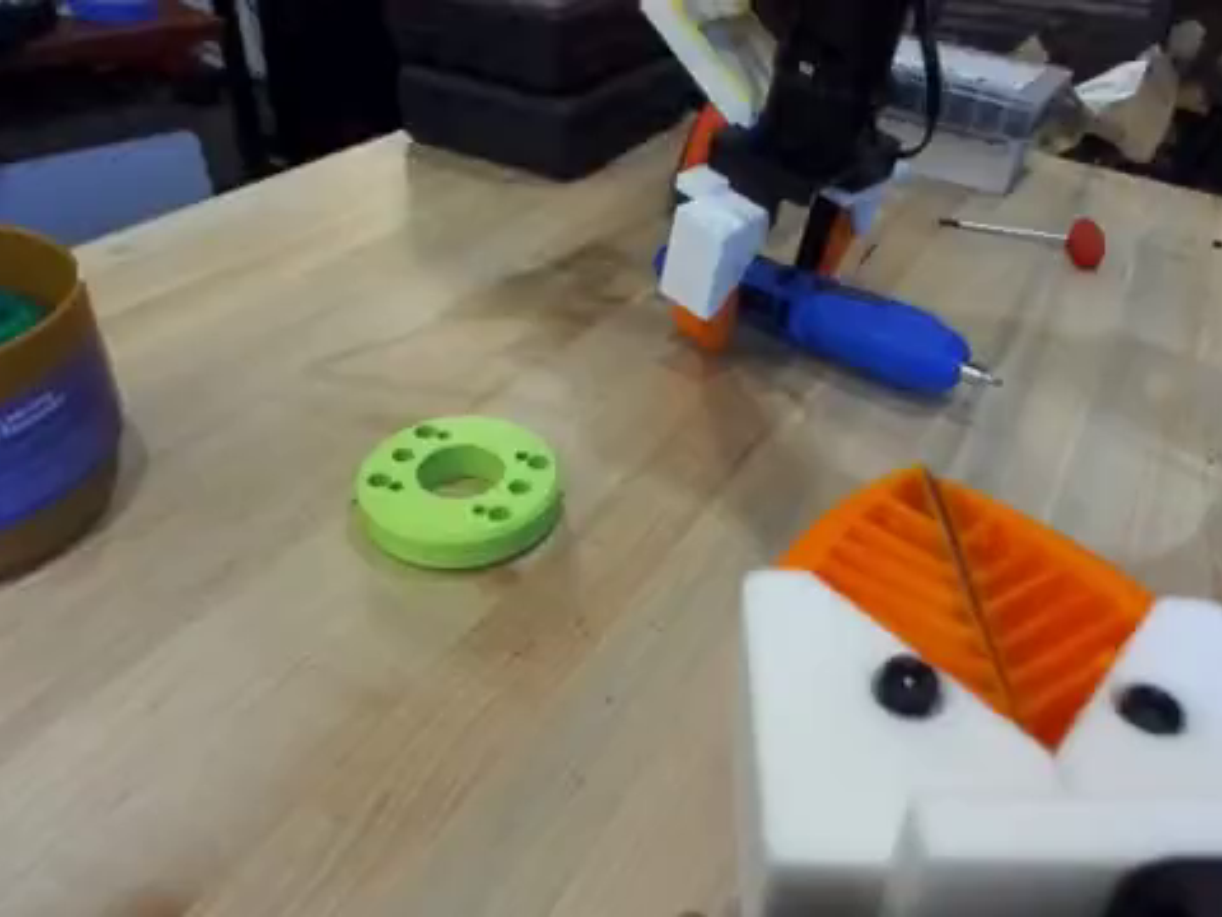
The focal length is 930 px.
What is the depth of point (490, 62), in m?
0.707
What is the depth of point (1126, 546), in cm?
44.6
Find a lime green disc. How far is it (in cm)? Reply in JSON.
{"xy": [456, 480], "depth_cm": 43.4}
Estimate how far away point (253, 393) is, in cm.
47.9
